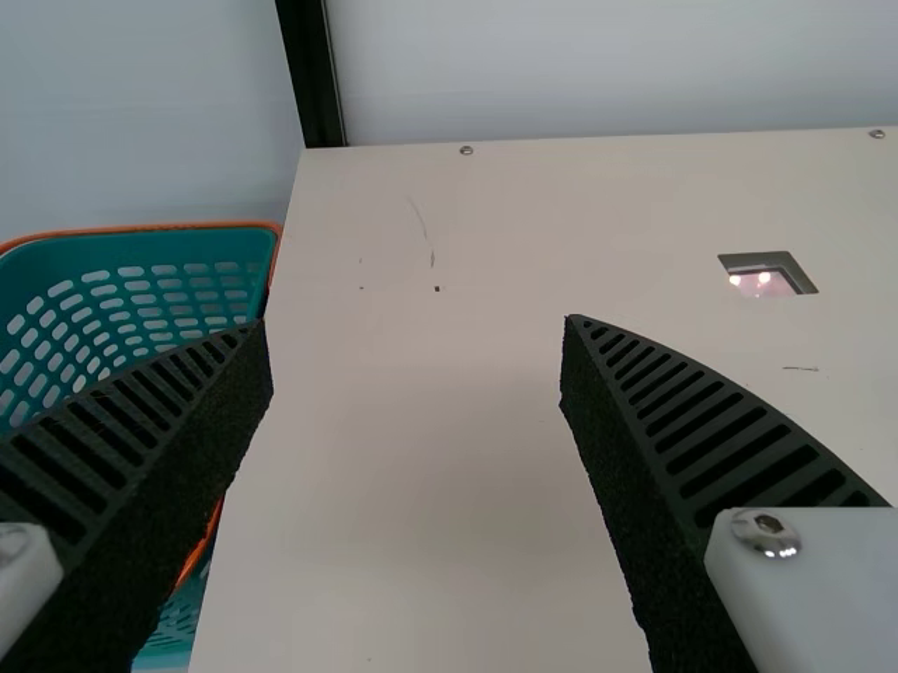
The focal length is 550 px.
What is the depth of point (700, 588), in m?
0.069
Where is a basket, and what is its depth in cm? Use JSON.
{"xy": [94, 302], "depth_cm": 58.3}
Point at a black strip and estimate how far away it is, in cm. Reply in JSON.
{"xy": [306, 70], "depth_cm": 51.2}
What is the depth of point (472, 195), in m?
0.500
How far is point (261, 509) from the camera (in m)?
0.303
